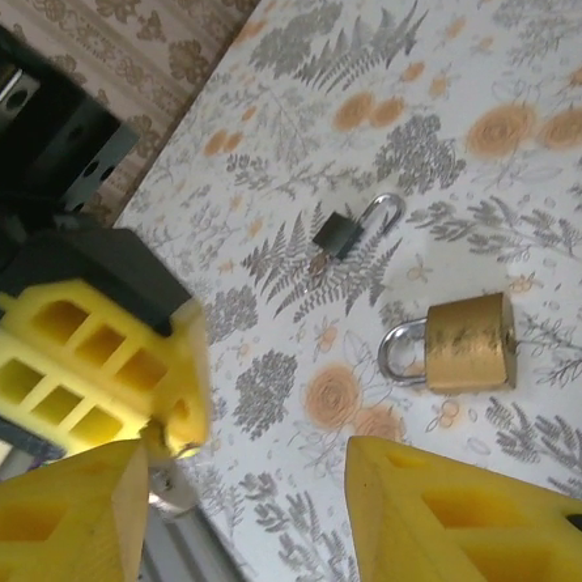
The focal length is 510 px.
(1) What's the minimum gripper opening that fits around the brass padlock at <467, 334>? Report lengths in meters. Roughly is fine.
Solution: 0.05 meters
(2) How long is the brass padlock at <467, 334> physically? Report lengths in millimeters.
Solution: 71 millimeters
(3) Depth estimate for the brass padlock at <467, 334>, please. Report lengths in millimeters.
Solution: 247 millimeters
